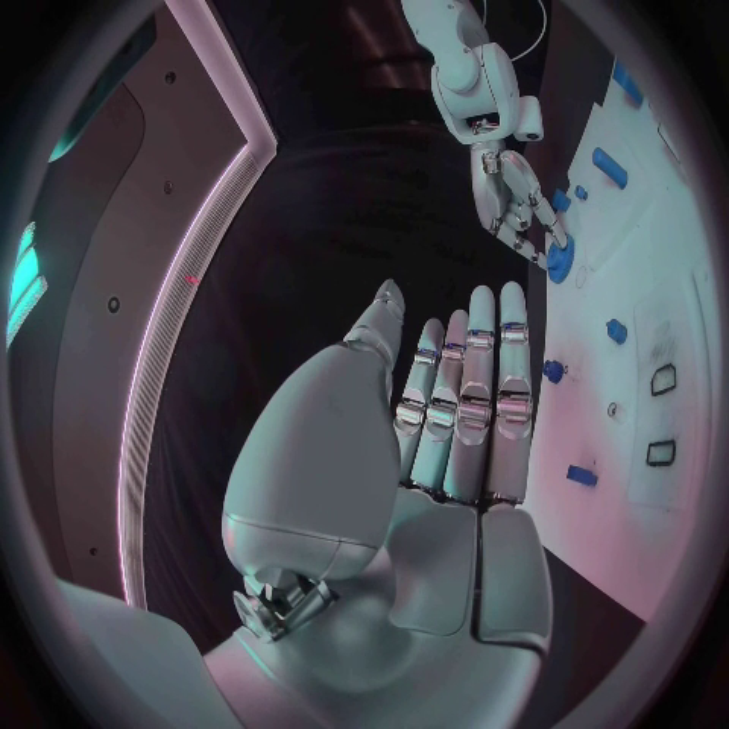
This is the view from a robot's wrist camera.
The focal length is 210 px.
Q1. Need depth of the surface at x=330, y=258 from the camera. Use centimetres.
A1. 72.1

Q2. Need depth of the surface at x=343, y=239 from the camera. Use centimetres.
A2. 72.3

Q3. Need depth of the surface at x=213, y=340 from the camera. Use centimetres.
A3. 86.1

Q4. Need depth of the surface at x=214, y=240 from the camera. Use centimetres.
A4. 107.3

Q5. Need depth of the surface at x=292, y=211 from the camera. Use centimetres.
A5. 88.6

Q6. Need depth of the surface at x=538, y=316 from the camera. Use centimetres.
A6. 26.4

